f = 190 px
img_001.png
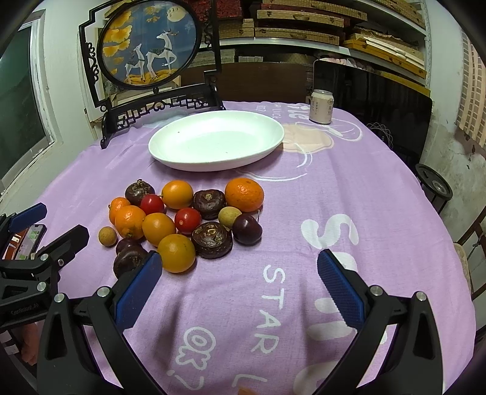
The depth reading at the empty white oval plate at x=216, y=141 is 36.4 cm.
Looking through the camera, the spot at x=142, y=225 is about 17.7 cm away.
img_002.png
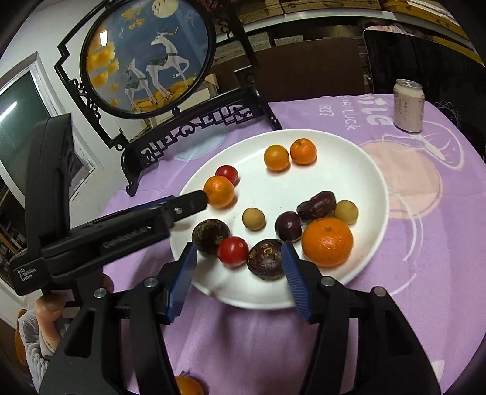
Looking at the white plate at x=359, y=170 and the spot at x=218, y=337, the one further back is the white plate at x=359, y=170.
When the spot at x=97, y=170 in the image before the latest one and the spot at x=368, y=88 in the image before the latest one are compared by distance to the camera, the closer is the spot at x=97, y=170 in the image before the latest one.
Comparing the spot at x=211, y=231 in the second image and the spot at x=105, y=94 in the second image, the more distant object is the spot at x=105, y=94 in the second image.
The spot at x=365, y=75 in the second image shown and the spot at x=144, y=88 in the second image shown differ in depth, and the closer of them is the spot at x=144, y=88 in the second image shown.
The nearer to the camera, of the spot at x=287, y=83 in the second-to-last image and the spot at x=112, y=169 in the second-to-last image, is the spot at x=112, y=169 in the second-to-last image.
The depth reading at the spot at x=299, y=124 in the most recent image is 34.9 cm.
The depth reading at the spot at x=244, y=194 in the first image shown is 20.8 cm.
